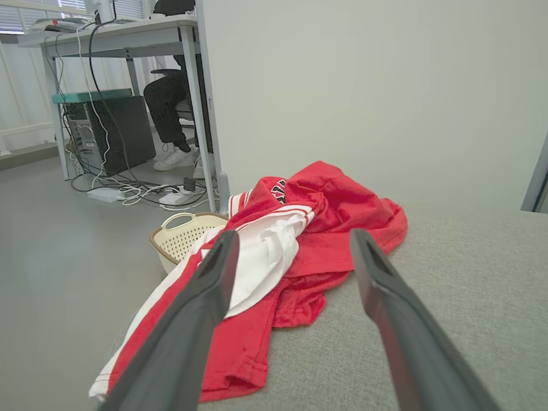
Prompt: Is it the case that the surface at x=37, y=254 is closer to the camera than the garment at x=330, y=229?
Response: no

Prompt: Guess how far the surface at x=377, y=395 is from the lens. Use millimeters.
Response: approx. 182 millimeters

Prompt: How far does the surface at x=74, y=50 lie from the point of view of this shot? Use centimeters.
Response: approx. 129.7 centimeters

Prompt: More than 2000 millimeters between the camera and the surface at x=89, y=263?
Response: no

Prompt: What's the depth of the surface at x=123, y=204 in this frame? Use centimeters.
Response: approx. 149.7 centimeters

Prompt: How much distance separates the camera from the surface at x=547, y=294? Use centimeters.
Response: approx. 23.3 centimeters

